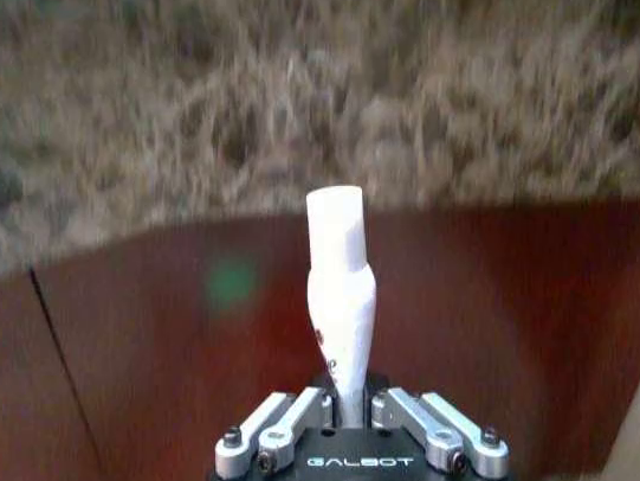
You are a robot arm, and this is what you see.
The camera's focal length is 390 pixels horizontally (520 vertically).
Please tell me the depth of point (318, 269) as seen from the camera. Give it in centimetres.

20.6

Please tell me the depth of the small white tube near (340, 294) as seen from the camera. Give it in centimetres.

20.4

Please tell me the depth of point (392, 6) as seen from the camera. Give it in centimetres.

29.5

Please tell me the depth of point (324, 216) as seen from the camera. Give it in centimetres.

20.2

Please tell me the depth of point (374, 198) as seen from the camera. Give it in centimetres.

35.7

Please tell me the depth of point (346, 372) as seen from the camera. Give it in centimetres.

20.5

